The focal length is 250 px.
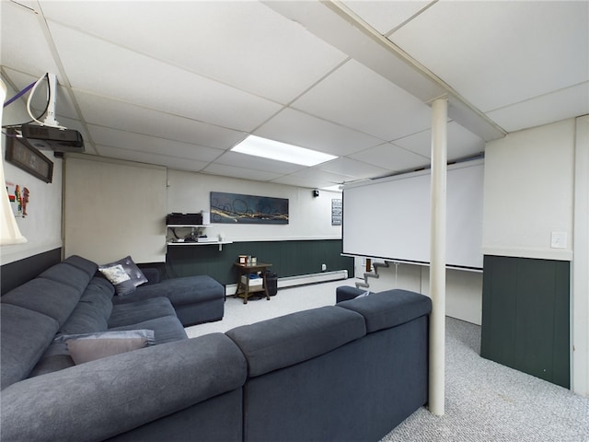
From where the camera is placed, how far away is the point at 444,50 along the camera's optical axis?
4.50 ft

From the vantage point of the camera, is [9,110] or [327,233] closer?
[9,110]

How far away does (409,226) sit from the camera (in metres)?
3.82

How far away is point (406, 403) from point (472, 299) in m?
2.65

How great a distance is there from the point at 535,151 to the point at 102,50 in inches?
138

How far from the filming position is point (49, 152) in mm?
2762

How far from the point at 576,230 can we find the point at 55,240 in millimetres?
5451

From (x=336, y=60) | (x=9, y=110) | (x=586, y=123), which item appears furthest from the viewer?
(x=586, y=123)

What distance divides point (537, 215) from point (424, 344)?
171cm

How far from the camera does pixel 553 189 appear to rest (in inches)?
87.3

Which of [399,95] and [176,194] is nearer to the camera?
[399,95]

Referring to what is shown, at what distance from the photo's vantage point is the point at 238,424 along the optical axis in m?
0.98

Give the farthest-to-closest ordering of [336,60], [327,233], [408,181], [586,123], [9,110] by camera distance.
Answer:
[327,233] → [408,181] → [586,123] → [9,110] → [336,60]

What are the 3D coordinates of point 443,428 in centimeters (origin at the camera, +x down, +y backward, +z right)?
(140, -165, 100)

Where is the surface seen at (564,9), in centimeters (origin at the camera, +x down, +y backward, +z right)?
(-96, -111, 123)

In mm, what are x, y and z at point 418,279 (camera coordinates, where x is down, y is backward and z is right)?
(1005, -4219, 2128)

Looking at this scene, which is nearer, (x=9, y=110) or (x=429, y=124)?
(x=9, y=110)

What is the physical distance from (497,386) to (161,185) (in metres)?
4.83

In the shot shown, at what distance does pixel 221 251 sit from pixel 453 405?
3909mm

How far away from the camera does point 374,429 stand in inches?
57.4

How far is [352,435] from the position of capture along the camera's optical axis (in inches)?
52.4

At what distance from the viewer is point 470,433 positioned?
162cm

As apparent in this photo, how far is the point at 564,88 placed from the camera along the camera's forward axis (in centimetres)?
171
